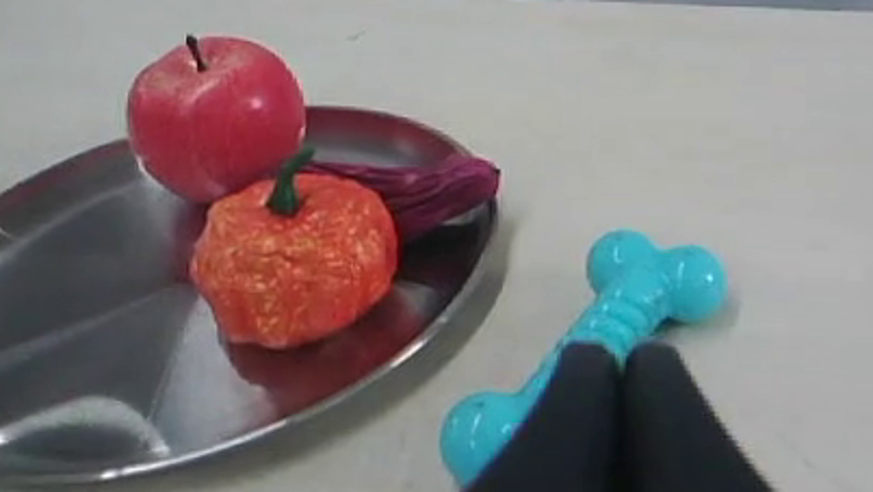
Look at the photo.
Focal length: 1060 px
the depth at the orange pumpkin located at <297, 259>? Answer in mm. The distance from the camera to the orange pumpkin located at <297, 259> is 408 millimetres.
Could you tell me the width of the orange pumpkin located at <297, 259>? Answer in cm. The orange pumpkin located at <297, 259> is roughly 7.8 centimetres across.
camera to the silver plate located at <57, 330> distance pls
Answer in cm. The estimated depth of the silver plate located at <57, 330> from the camera is 45.1 centimetres.
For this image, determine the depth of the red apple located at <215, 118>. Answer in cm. The depth of the red apple located at <215, 118> is 49.0 centimetres.
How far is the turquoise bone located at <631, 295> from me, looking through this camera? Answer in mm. The turquoise bone located at <631, 295> lies at roughly 407 millimetres from the camera.
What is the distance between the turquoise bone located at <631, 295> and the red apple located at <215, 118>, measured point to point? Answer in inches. The distance separating the turquoise bone located at <631, 295> and the red apple located at <215, 118> is roughly 8.5 inches.
